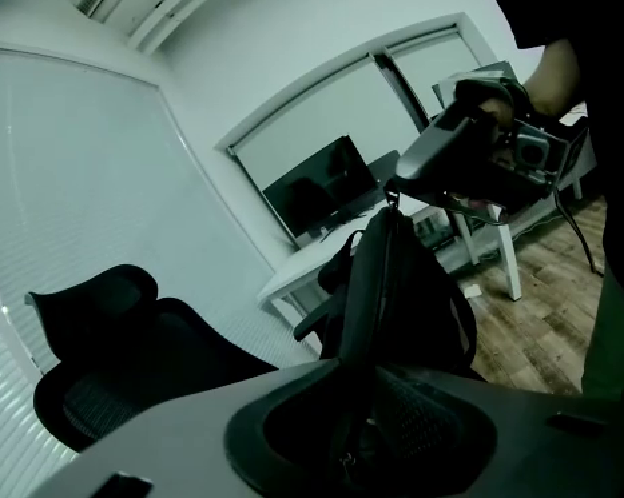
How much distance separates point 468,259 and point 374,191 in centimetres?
93.9

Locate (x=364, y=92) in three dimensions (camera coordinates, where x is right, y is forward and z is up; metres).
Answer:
(0.353, 1.342, 1.237)

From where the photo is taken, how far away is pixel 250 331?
0.95 metres

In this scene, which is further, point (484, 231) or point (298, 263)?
point (484, 231)

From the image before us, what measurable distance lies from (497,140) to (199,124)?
1.99 metres

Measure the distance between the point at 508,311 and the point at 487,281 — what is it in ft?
1.09

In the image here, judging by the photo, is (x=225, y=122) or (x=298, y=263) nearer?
(x=298, y=263)

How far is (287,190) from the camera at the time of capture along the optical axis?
1302mm

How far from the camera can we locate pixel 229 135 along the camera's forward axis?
1514 mm

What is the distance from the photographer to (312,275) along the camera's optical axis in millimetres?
969

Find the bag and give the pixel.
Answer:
(394,291)

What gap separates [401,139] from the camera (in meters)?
1.38

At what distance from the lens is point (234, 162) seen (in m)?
1.70

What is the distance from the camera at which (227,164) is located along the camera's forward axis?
62.83 inches

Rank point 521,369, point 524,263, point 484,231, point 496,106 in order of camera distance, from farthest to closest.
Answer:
point 484,231 → point 524,263 → point 521,369 → point 496,106

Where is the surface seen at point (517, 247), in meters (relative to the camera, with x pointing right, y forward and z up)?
(1.537, 1.050, 0.038)

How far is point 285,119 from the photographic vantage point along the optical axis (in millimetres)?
1526

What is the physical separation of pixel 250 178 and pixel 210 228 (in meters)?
0.83
